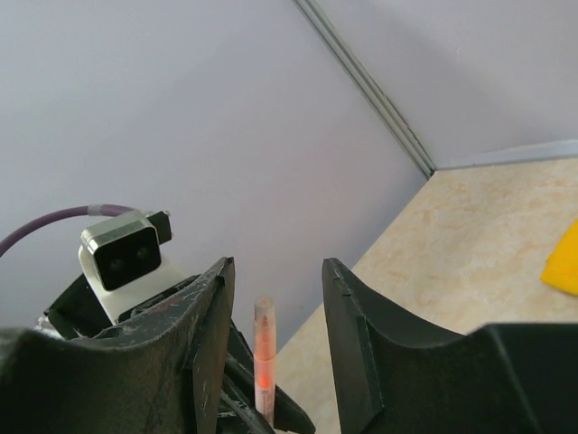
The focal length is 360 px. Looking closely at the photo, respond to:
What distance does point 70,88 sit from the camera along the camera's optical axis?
0.704 meters

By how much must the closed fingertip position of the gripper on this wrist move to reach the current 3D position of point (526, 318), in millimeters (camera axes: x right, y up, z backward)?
(316, -110, -311)

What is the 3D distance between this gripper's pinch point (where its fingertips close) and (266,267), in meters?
0.714

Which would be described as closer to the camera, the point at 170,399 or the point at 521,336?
the point at 521,336

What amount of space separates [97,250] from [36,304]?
2.111 feet

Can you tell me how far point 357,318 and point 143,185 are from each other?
753 millimetres

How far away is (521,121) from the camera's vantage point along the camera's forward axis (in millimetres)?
691

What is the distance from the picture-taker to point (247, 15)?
81.3 centimetres

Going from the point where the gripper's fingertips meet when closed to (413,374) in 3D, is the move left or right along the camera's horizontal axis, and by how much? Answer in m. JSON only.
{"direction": "right", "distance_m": 0.021}

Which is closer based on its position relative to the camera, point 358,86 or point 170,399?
point 170,399

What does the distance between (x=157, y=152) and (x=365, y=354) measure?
0.775 meters

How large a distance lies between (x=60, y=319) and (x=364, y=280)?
617mm

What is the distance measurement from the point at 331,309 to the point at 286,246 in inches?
29.86

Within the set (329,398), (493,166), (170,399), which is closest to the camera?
(170,399)

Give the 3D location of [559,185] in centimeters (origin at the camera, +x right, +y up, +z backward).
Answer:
(45.9, 5.8, -59.3)

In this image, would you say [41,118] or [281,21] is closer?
[41,118]

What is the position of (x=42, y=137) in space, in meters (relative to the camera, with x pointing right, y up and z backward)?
(-0.487, 0.162, -0.692)

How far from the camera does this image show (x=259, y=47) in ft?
2.710

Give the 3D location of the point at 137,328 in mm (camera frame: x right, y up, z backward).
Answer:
(-34, -25, -80)

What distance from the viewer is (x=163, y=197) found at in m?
0.771

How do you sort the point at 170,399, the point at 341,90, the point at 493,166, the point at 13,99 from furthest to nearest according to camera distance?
the point at 341,90
the point at 493,166
the point at 13,99
the point at 170,399

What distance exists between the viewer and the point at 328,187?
2.952 ft

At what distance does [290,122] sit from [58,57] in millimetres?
498

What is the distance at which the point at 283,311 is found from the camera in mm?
874

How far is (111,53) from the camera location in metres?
0.725

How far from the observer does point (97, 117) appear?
72.2 centimetres

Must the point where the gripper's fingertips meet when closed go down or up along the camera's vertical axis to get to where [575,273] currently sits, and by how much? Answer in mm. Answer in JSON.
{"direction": "down", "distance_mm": 45}
